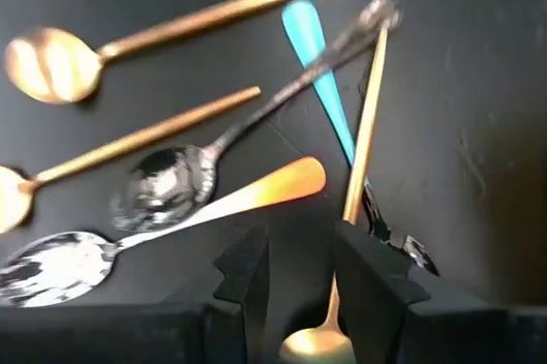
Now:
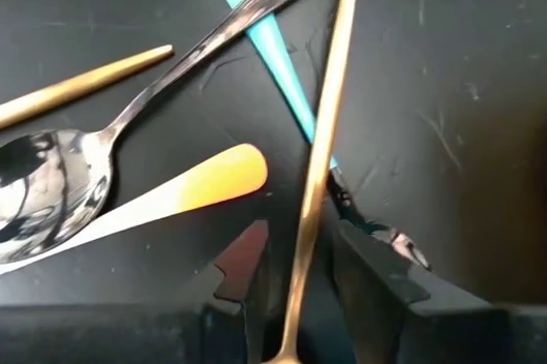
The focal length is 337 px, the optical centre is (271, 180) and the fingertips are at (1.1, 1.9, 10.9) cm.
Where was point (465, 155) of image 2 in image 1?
[486, 170]
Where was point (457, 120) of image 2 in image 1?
[478, 141]
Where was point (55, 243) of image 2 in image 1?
[178, 222]
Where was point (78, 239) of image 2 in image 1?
[191, 221]
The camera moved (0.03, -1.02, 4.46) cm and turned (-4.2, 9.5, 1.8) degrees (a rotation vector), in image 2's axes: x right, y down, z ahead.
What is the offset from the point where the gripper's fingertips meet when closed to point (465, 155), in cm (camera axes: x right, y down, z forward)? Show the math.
Same point in image 1: (486, 170)
Lens distortion: small
Corrected for the turn = (486, 170) rotated by (4.2, -9.5, -1.8) degrees = (414, 142)
Parallax in x = 414 - 465 = -51 px
Pixels from centre = 414 - 271 = 143 px
Depth = (focal length * move right - pixels from centre * move ahead) / parallax = (337 * 0.03 - 143 * 4.46) / (-51) = (10.11 - 637.78) / (-51) = -627.67 / (-51) = 12.3 cm
Right of the camera = (x - centre x) * depth / focal length = (465 - 271) * 12.3 / 337 = 7.1 cm
Down from the camera = (y - centre y) * depth / focal length = (155 - 180) * 12.3 / 337 = -0.9 cm
From the fingertips = (right, down, depth) - fingertips = (7.1, -0.9, 12.3) - (1.1, 1.9, 10.9) = (6.0, -2.8, 1.4) cm
Would closing now pinch that exact spot? no
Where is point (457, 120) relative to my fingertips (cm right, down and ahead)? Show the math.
Same point in image 1: (478, 141)
Lens distortion: small
Corrected for the turn = (478, 141) rotated by (4.2, -9.5, -1.8) degrees = (408, 115)
Parallax in x = 408 - 457 = -49 px
Pixels from centre = 408 - 271 = 137 px
Depth = (focal length * move right - pixels from centre * move ahead) / parallax = (337 * 0.03 - 137 * 4.46) / (-49) = (10.11 - 611.02) / (-49) = -600.91 / (-49) = 12.3 cm
Right of the camera = (x - centre x) * depth / focal length = (457 - 271) * 12.3 / 337 = 6.8 cm
Down from the camera = (y - centre y) * depth / focal length = (120 - 180) * 12.3 / 337 = -2.2 cm
From the fingertips = (right, down, depth) - fingertips = (6.8, -2.2, 12.3) - (1.1, 1.9, 10.9) = (5.7, -4.1, 1.4) cm
Would closing now pinch that exact spot? no
